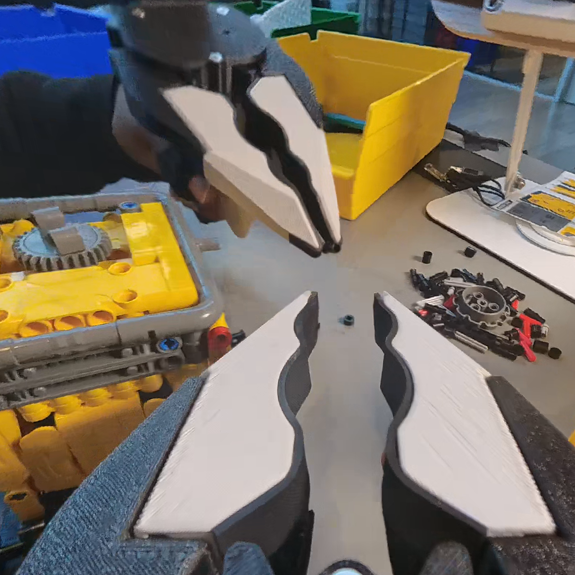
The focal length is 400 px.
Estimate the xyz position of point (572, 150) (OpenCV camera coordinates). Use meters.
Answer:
(1.880, -0.882, 2.450)

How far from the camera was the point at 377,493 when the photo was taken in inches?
6.88

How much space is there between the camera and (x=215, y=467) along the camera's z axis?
0.072 metres

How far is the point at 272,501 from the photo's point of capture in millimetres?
65

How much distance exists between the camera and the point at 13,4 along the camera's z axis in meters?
2.138

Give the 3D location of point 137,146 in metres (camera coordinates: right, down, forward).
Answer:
(-0.092, -0.087, 0.292)

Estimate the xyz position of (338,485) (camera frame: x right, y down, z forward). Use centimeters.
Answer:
(2.6, 9.6, 17.9)

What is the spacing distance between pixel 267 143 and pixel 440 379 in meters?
0.172

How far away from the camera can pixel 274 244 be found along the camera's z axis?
35.6cm

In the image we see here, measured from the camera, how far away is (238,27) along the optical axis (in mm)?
240

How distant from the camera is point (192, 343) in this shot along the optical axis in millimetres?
137

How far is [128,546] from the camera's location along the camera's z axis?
61 millimetres

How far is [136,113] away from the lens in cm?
21.2

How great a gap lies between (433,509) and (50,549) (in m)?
0.060
